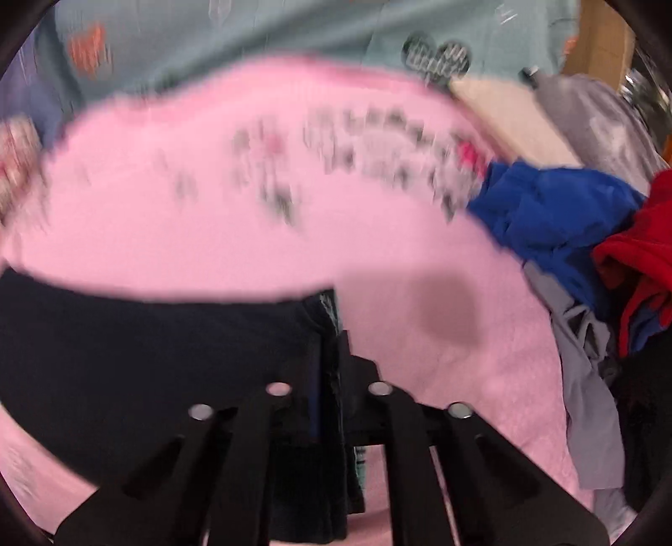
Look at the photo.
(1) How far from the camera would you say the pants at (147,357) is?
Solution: Its depth is about 123 millimeters.
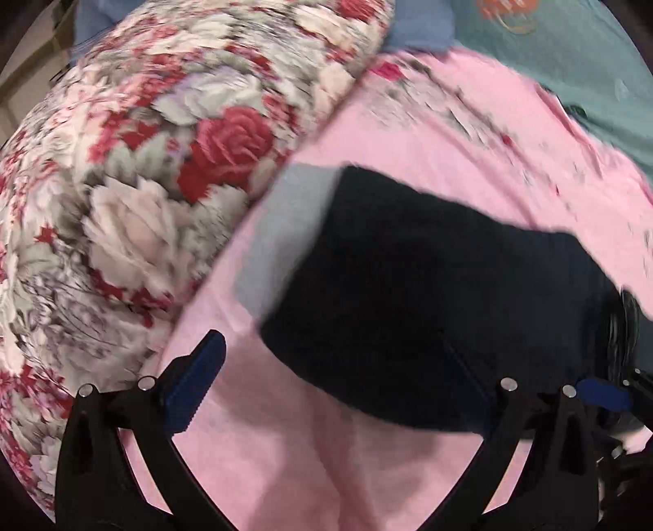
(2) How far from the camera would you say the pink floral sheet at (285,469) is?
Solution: Its depth is about 108 millimeters.
